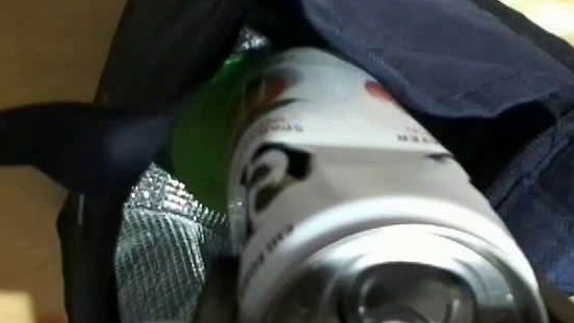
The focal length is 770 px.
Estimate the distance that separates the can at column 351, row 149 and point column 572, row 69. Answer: Approximately 13.1 centimetres
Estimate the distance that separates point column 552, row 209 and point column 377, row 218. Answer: Approximately 14.1 centimetres
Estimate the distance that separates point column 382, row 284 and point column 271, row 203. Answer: Approximately 2.9 centimetres
